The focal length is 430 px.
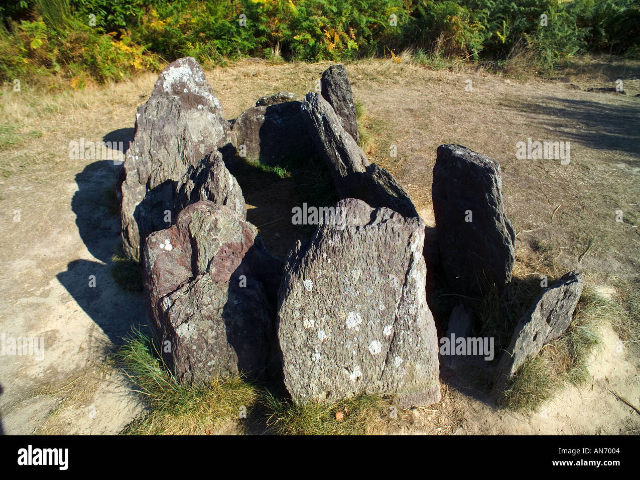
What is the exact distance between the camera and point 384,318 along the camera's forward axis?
3.17 m

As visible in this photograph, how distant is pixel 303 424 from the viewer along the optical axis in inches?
123

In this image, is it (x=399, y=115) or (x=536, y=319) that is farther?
(x=399, y=115)

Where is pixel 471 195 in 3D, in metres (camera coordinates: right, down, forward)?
(1.39, -0.41, 3.92)

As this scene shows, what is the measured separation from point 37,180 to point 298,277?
574cm

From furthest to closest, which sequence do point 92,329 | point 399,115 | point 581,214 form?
point 399,115
point 581,214
point 92,329

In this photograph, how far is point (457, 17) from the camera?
1119 centimetres

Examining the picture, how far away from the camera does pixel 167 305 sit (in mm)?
3403

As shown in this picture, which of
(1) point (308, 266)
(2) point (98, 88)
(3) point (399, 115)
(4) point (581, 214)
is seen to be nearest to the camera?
(1) point (308, 266)

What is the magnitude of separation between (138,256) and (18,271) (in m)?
1.43

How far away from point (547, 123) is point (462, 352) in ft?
18.5

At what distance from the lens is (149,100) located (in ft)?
18.5

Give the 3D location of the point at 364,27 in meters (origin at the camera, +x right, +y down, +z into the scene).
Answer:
(1.22, -5.79, 11.61)

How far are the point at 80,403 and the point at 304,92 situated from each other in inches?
304

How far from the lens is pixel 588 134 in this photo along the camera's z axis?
283 inches

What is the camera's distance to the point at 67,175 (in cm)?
681

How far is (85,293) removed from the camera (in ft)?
15.4

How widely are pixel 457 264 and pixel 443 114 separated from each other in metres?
4.77

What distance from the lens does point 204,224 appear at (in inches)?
143

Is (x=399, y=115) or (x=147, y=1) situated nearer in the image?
(x=399, y=115)

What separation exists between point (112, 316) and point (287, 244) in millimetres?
2080

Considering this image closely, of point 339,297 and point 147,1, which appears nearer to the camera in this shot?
point 339,297

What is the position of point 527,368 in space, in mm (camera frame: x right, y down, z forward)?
(1685, 1043, 3470)
